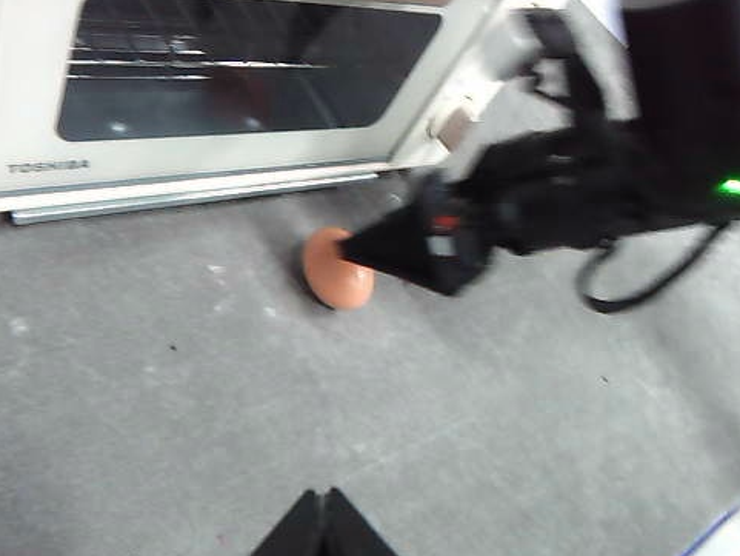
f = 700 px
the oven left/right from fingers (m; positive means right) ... -0.14
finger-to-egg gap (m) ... 0.33
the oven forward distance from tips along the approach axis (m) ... 0.22
